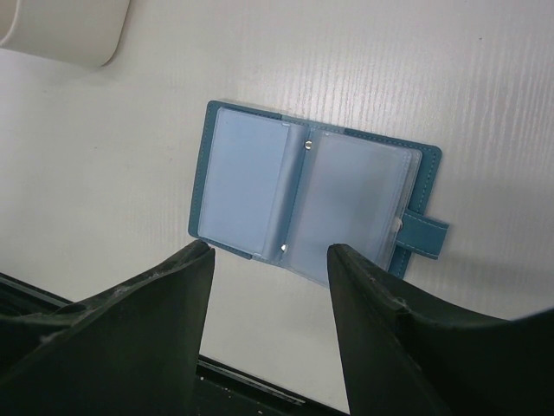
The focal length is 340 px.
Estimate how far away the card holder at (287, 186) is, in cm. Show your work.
Real span ≈ 17.2 cm
Edges: (195, 176), (445, 229)
Span in the image = sqrt((445 - 195)^2 + (229 - 176)^2) = 256 px
Distance from the camera = focal length * real span / span in the image = 340 * 17.2 / 256 = 22.8 cm
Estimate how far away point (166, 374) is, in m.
0.087
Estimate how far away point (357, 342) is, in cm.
9.7
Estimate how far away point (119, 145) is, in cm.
29.3
